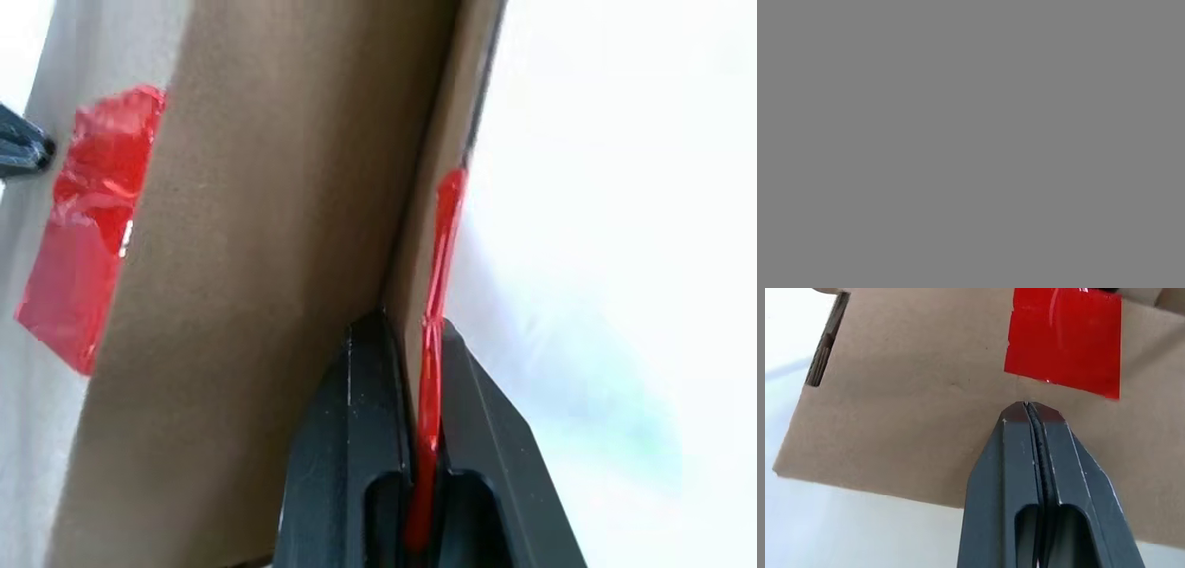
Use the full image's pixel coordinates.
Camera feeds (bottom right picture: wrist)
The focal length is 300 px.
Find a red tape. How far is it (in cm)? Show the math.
Position in the image: (1066, 332)
Opposite edges: (1010, 320), (1119, 348)
Apparent span = √((1119 - 1010)² + (348 - 320)²) = 113 px
Physical span ≈ 4.5 cm
Distance from the camera = focal length × physical span / apparent span = 300 × 4.5 / 113 = 11.9 cm
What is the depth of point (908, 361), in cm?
10.2
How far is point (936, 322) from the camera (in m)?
0.107
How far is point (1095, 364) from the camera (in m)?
0.115
